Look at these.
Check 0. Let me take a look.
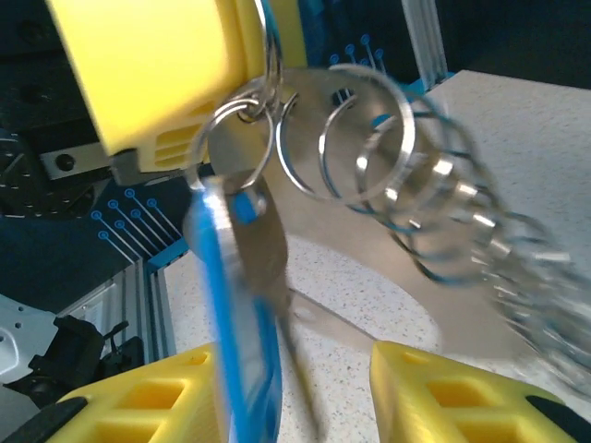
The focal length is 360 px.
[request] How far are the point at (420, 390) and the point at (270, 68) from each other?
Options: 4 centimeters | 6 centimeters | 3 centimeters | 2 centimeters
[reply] 6 centimeters
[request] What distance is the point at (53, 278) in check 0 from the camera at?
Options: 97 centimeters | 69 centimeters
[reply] 69 centimeters
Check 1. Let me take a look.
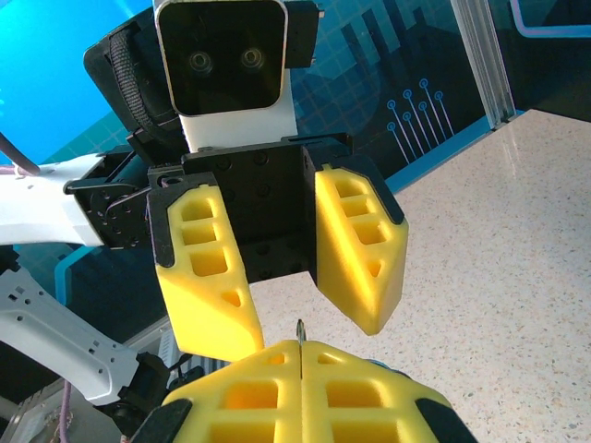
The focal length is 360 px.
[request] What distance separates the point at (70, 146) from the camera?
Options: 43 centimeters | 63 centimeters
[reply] 63 centimeters
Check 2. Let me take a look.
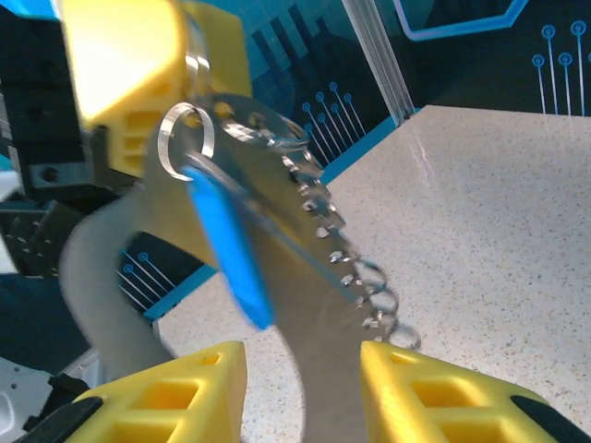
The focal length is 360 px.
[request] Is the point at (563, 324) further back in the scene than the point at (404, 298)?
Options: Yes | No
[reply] No
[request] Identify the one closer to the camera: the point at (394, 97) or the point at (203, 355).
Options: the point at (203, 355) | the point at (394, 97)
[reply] the point at (203, 355)
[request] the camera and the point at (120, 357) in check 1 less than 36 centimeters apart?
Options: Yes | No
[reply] No
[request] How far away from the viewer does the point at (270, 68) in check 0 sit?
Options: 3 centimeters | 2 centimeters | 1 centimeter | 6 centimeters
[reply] 6 centimeters
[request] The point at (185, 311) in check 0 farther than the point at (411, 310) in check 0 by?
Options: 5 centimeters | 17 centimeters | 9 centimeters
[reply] 17 centimeters
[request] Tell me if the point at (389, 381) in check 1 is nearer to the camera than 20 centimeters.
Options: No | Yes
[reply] Yes
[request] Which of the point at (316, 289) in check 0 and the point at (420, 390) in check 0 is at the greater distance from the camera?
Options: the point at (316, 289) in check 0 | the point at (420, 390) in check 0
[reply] the point at (316, 289) in check 0
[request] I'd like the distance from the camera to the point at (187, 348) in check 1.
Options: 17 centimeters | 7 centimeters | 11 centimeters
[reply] 11 centimeters
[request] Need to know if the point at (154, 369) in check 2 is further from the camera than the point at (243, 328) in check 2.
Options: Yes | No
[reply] No
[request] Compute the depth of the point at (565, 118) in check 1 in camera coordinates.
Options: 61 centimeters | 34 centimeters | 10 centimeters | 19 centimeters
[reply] 61 centimeters
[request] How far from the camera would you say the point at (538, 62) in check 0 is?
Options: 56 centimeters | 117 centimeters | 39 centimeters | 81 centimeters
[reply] 56 centimeters
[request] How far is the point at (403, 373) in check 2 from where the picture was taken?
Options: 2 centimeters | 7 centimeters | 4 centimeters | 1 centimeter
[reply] 7 centimeters
